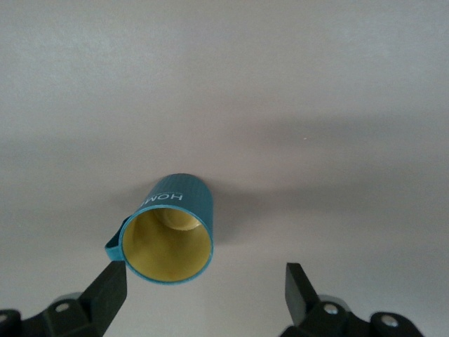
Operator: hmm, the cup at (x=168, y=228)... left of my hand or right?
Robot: Left
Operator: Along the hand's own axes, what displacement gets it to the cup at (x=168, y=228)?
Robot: 5.9 cm left, 3.3 cm down, 17.0 cm forward
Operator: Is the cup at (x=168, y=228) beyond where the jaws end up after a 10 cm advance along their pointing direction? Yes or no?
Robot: Yes
